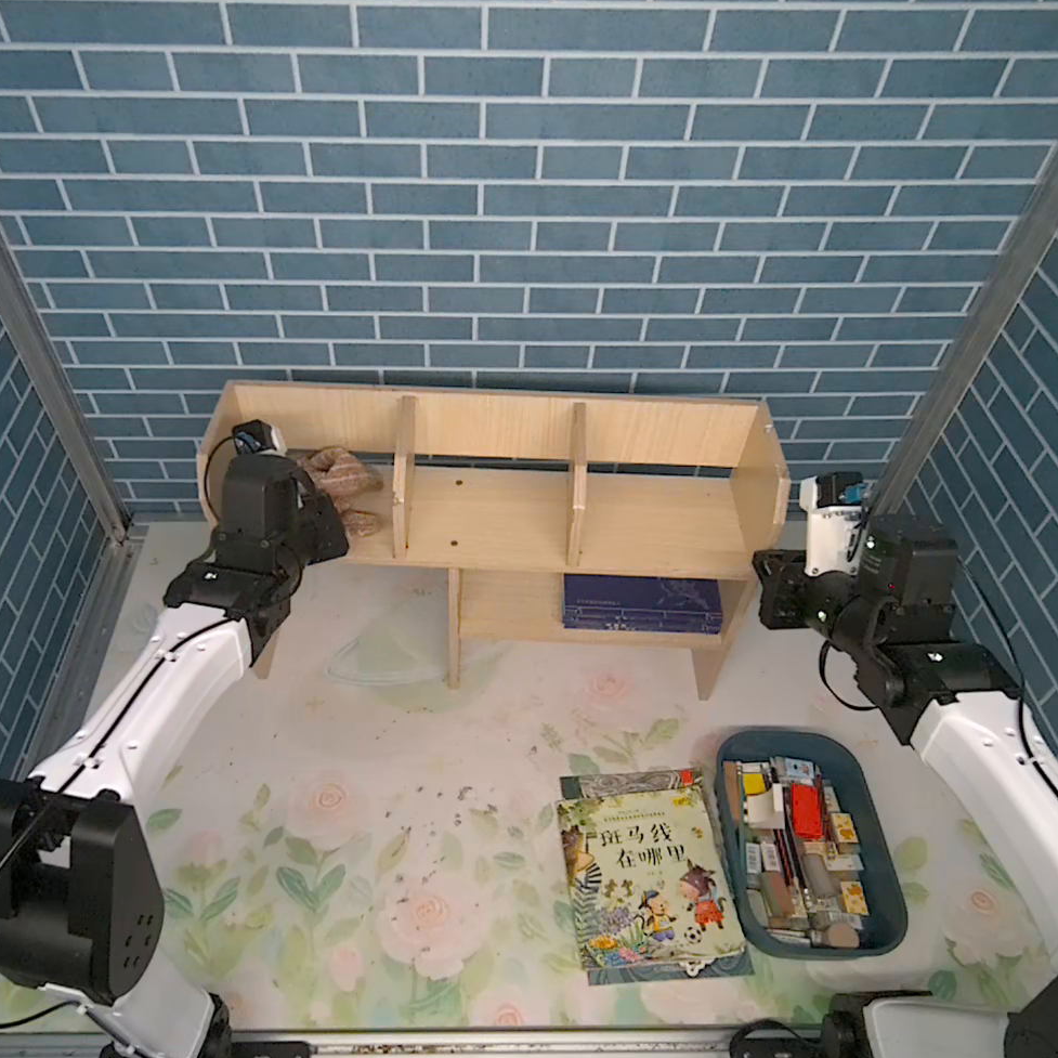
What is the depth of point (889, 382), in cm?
108.7
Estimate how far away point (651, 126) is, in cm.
83.6
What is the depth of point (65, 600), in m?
1.13
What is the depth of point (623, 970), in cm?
81.7
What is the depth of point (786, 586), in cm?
72.0
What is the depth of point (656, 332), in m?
1.03
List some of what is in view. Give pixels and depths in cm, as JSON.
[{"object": "children's picture book", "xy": [656, 904], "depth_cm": 85.3}]
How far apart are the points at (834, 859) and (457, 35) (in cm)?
93.1
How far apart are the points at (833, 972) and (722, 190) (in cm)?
84.6
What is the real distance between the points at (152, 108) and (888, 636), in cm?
86.8
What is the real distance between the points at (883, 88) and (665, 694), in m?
0.71
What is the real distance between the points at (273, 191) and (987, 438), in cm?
92.6
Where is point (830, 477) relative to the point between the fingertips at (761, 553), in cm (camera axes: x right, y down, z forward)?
1.7, -6.3, -11.8
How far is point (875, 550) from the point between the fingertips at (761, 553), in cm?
20.1
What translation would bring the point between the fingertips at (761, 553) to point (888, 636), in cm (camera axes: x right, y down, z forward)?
1.9, 7.2, -21.0
